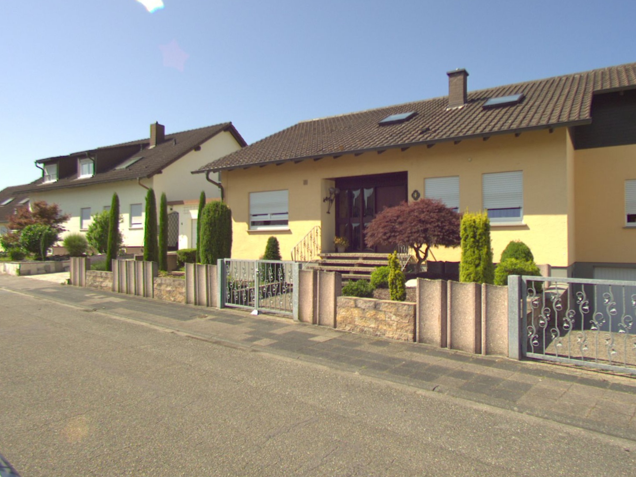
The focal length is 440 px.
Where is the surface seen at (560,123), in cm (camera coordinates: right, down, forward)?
(571, -262, 1013)

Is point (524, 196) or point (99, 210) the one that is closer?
point (524, 196)

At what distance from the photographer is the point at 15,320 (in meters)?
8.30

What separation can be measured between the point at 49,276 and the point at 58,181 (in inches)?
535

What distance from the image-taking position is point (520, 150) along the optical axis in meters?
10.6

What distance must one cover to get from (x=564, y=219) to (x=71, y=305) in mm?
11687

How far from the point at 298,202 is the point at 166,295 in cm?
510

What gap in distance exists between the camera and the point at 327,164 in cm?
1364

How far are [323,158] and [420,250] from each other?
4182 millimetres

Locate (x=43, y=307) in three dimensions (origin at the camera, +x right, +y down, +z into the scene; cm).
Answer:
(-611, 149, 1007)

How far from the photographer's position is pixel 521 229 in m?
10.6

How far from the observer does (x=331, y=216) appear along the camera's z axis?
47.4ft

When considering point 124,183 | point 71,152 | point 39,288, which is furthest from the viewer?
point 71,152

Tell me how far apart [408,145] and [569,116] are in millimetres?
4084

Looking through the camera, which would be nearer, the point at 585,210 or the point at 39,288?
the point at 585,210

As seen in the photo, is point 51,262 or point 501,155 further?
point 51,262

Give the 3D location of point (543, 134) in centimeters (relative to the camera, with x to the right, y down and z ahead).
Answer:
(541, -242, 1035)

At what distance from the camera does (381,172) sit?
13.6 metres

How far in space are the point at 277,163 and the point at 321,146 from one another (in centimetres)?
223

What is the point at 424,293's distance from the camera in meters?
7.81

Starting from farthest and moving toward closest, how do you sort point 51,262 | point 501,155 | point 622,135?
point 51,262, point 622,135, point 501,155

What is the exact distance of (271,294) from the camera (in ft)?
34.6

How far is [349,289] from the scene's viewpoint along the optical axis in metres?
7.96
